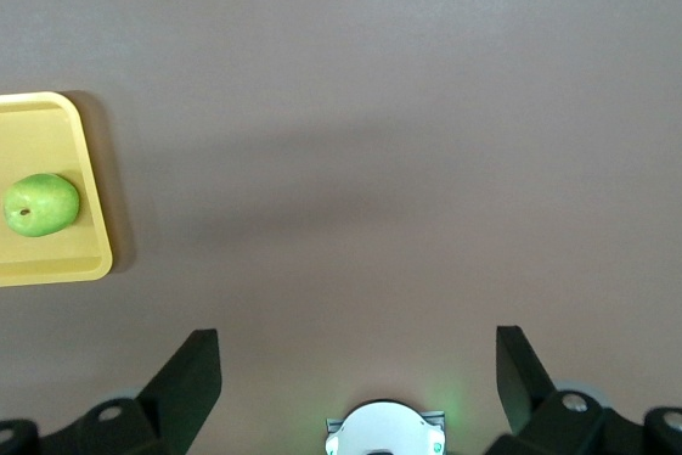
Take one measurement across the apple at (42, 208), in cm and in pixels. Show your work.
Real span: about 8.0 cm
Edges: (37, 174), (46, 235)
Apparent span = sqrt((46 - 37)^2 + (235 - 174)^2) = 62 px
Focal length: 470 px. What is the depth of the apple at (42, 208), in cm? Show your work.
Distance from the camera = focal length * real span / apparent span = 470 * 8.0 / 62 = 60.6 cm
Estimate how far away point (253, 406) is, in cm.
73.9
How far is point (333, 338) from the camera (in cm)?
70.5
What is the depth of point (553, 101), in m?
0.61
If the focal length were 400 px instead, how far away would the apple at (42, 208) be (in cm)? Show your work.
Distance from the camera = focal length * real span / apparent span = 400 * 8.0 / 62 = 51.6 cm
